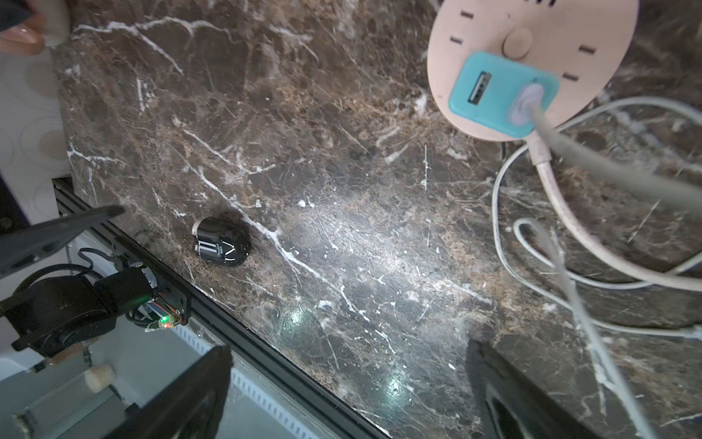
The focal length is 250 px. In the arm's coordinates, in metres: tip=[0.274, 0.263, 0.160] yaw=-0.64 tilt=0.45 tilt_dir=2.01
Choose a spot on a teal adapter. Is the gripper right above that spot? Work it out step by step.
Teal adapter: at (493, 79)
Spot straight below the gripper: (415, 237)
Offset right in the image ≈ 0.041 m
Offset up in the image ≈ 0.100 m
Image right, in the arm's axes = (cos(yaw), sin(yaw)) = (cos(-0.64), sin(-0.64)) = (0.802, -0.597)
Image up, in the arm's axes = (-sin(yaw), cos(yaw)) = (0.597, 0.802)
Move = offset right · image right + offset up · image up = 0.041 · (0.802, -0.597) + 0.100 · (0.597, 0.802) = (0.093, 0.056) m
Goal = tip + move = (0.274, 0.263) + (0.093, 0.056) = (0.367, 0.319) m
Distance to move = √(0.093² + 0.056²) = 0.109 m
Lined up (within 0.02 m)? 0.109 ≥ 0.02, so no
